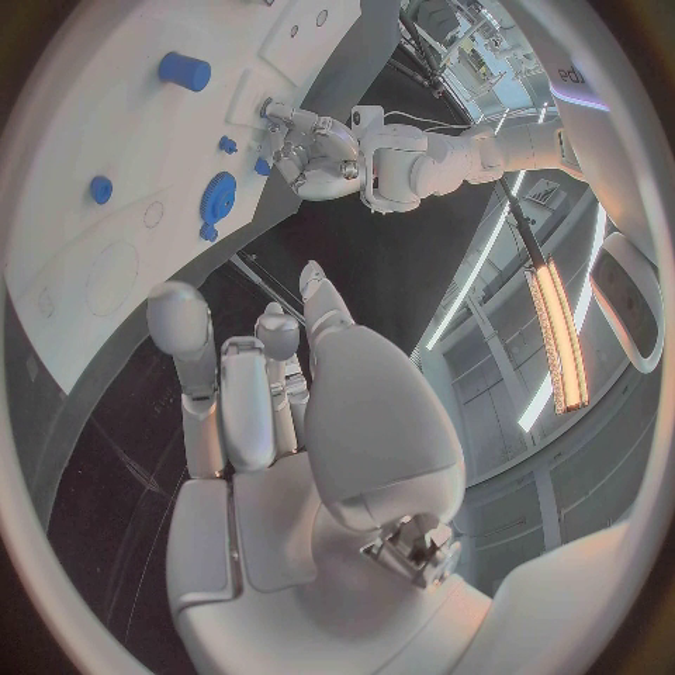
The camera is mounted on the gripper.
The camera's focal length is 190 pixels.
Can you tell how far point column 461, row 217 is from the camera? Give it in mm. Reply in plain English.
Roughly 1079mm.
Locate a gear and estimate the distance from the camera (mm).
column 218, row 197, 187mm
